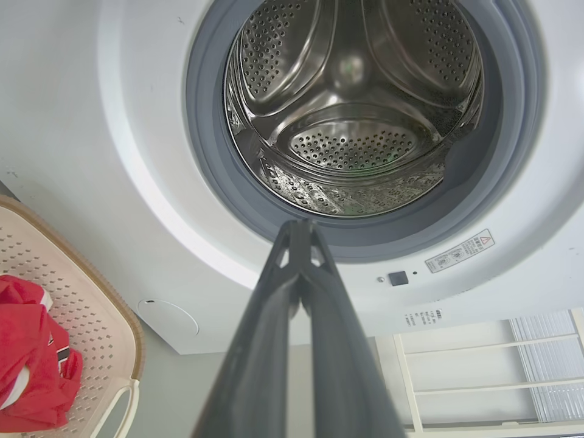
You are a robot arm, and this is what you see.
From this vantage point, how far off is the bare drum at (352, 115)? Its depth is about 668 mm.
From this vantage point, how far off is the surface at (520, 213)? Its depth is about 311 mm.
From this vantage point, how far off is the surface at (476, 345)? Its depth is about 1738 mm.
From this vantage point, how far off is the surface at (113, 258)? Its depth is about 458 mm.
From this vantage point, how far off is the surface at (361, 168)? Its depth is about 748 mm.
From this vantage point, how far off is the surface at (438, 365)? Its depth is about 1817 mm.
